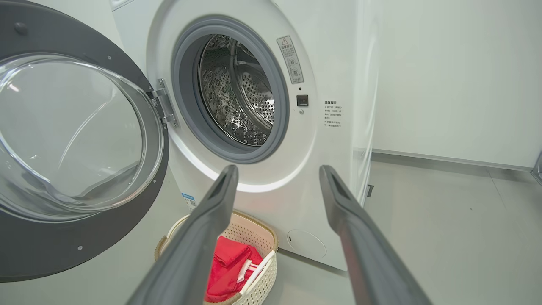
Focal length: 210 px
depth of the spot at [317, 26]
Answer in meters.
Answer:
approx. 0.303 m
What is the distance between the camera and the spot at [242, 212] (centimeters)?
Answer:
approx. 59.7 cm
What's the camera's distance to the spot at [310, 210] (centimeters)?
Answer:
approx. 48.5 cm
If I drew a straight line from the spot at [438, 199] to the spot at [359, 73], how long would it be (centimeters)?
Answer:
approx. 68.0 cm
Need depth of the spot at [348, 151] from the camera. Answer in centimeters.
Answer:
approx. 37.3 cm
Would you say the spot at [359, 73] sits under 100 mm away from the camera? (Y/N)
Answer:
N
